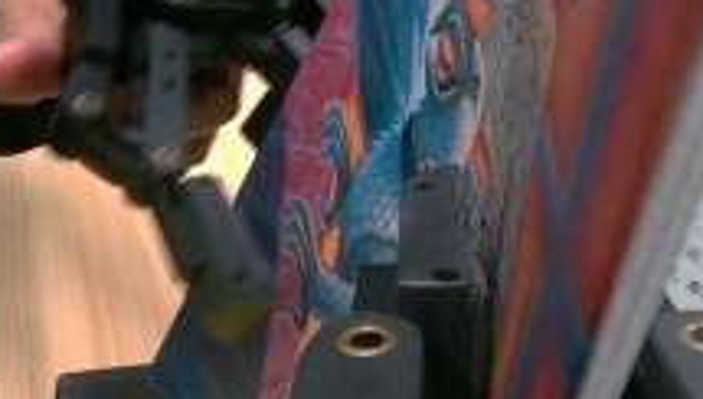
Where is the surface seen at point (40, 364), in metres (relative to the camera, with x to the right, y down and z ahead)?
(-0.126, 0.068, 0.312)

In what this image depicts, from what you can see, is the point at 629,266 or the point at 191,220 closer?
the point at 629,266

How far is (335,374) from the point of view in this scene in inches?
2.68

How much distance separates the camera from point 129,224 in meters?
0.395

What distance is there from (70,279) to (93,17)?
18.5 centimetres

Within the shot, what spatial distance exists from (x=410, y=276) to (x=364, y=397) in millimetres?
19

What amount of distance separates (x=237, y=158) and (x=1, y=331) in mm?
187

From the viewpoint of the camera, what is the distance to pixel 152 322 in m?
0.345

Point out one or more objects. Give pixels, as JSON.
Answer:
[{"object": "red cover", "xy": [564, 155]}]

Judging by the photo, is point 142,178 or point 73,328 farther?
point 73,328

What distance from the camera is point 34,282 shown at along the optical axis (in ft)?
1.133

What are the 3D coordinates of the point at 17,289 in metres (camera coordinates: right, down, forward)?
(-0.148, 0.040, 0.339)

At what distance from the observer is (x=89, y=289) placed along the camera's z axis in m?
0.351

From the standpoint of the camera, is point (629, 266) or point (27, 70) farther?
point (27, 70)

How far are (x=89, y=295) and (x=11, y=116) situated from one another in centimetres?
10.4

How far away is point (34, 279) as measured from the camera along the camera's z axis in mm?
346

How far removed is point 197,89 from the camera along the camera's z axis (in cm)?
23.1

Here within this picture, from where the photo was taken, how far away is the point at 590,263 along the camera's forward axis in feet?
0.191
